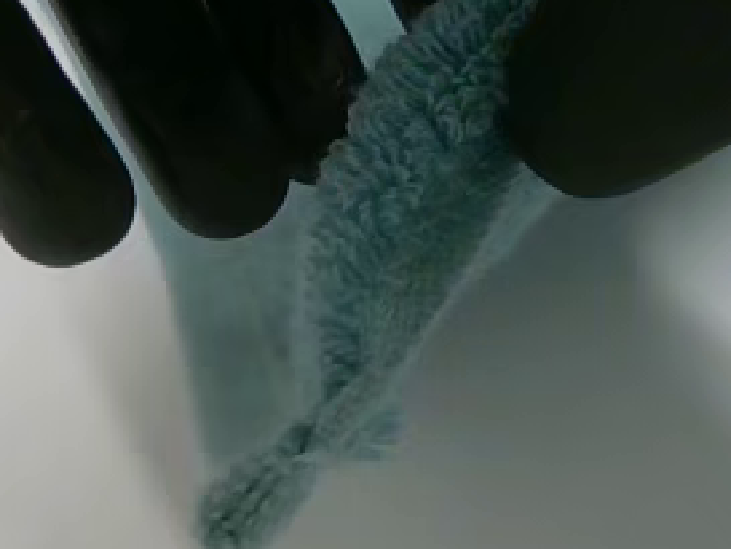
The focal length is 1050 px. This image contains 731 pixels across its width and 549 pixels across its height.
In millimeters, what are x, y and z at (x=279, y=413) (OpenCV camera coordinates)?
(-15, 25, 190)

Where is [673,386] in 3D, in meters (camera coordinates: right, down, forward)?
(0.046, 0.017, 0.158)

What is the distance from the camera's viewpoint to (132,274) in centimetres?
23.0

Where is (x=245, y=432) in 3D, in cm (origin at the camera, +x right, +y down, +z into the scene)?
(-2.2, 2.9, 19.1)

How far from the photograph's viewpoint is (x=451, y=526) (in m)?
0.163

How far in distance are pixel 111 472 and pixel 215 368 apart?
28mm

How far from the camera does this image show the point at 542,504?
15.8cm

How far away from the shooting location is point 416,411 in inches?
6.94

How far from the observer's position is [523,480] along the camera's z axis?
0.161m

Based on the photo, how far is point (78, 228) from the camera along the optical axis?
4.42 inches

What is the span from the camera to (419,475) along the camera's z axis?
0.558 feet

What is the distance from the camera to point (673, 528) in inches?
5.81

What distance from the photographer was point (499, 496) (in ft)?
0.531
